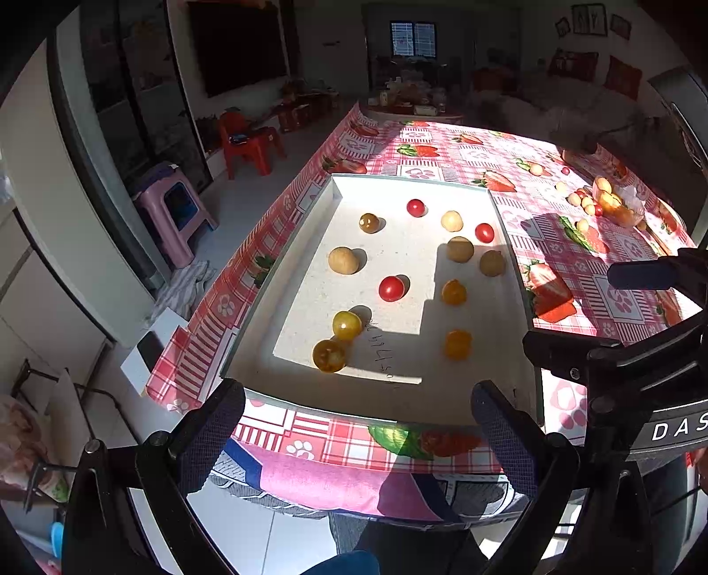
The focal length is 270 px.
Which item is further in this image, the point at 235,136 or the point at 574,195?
the point at 235,136

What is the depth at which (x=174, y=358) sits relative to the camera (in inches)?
5.92

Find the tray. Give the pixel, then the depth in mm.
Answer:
(476, 313), 214 mm

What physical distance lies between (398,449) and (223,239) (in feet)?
4.601

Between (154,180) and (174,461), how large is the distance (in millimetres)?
1364

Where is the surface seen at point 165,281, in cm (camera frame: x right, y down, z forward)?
(-90.4, -10.0, 106.4)

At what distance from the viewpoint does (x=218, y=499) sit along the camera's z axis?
0.586 m

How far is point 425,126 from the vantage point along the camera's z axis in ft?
1.959

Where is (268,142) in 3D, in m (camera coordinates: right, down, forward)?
(-0.656, -1.193, 1.717)

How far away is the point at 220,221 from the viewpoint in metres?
1.397

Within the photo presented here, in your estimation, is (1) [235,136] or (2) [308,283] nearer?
(2) [308,283]

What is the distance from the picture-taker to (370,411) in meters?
0.169

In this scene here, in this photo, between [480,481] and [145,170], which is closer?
[480,481]

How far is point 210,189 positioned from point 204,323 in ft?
6.597

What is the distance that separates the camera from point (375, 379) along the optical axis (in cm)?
18.3

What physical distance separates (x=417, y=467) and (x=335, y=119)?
139.29 inches

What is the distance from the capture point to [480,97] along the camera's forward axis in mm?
2168

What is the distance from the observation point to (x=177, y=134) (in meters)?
1.253
